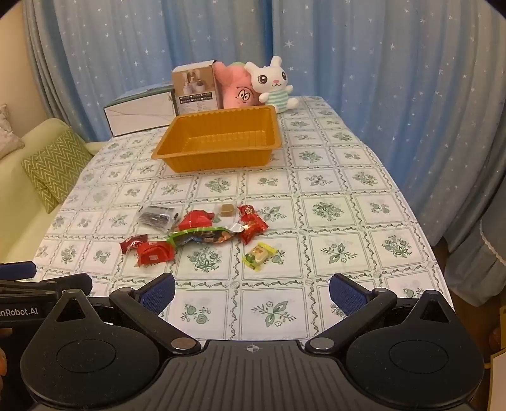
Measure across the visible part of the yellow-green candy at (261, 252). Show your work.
Actual span: about 4.5 cm
Endpoints: (248, 266), (269, 245)
Span in pixels = sqrt((269 - 248)^2 + (266 - 245)^2) = 30 px
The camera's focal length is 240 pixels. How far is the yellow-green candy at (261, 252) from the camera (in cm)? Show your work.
Distance from the camera = focal length * actual span / span in pixels = 240 * 4.5 / 30 = 36.0 cm
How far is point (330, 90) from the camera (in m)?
0.825
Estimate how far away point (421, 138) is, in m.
0.844
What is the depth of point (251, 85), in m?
0.658
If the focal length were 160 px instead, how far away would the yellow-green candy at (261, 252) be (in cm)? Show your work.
Distance from the camera = focal length * actual span / span in pixels = 160 * 4.5 / 30 = 24.0 cm
